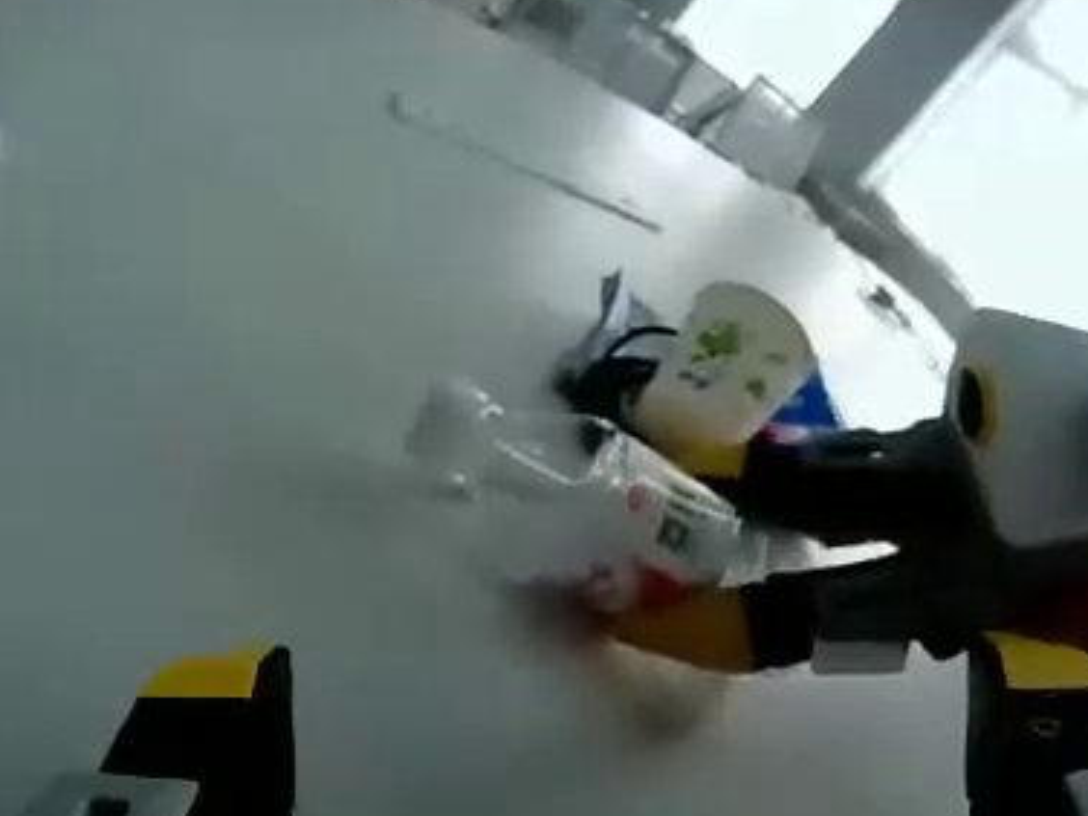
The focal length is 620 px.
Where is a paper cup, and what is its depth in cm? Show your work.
Location: (742, 357)
Endpoints: (673, 349), (776, 408)
Span in the image = sqrt((776 - 673)^2 + (408 - 349)^2) = 119 px
Actual span: about 5.8 cm
Distance from the camera = focal length * actual span / span in the image = 620 * 5.8 / 119 = 30.2 cm
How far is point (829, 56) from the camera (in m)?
3.044
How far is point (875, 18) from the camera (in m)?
2.815
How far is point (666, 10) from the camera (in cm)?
413.2
